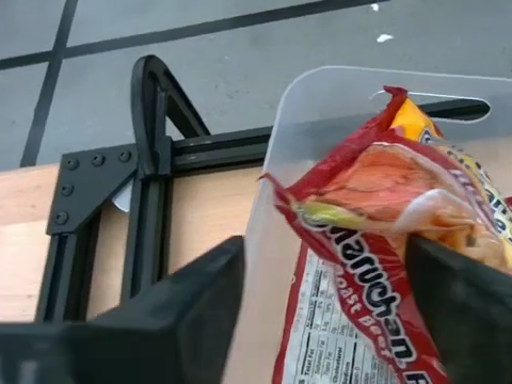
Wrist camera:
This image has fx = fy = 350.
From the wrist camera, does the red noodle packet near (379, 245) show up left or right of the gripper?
Right
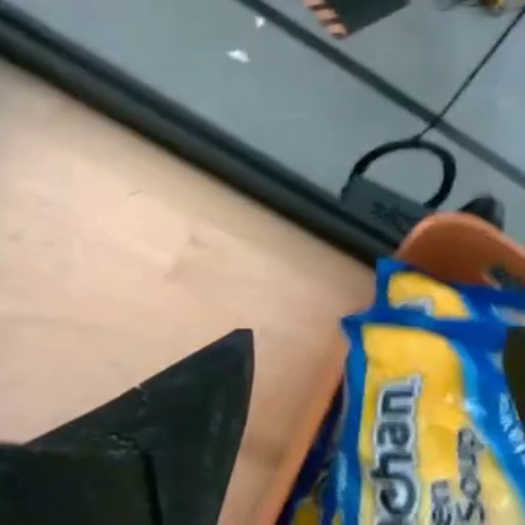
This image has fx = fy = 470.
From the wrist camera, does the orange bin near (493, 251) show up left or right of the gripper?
Right
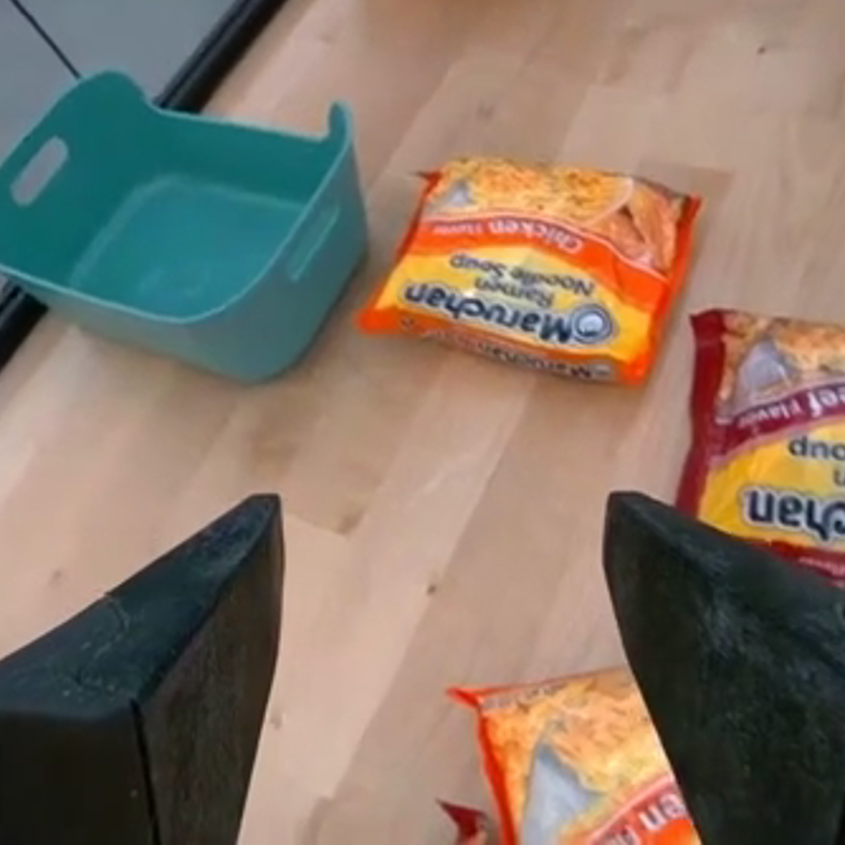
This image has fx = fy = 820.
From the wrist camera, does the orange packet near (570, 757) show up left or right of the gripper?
Right
